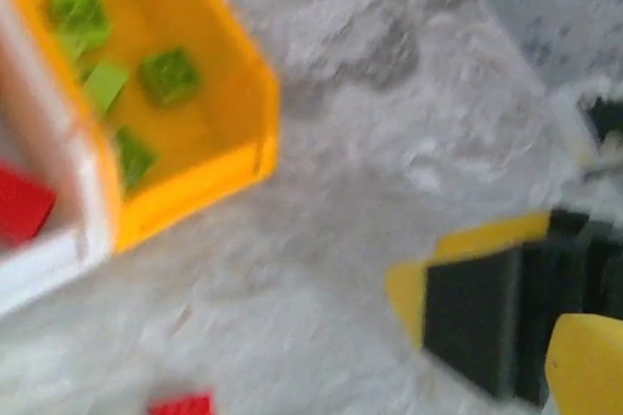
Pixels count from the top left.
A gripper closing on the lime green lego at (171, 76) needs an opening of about 3.5 cm.
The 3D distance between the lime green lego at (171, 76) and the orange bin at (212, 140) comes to 5.2 cm.
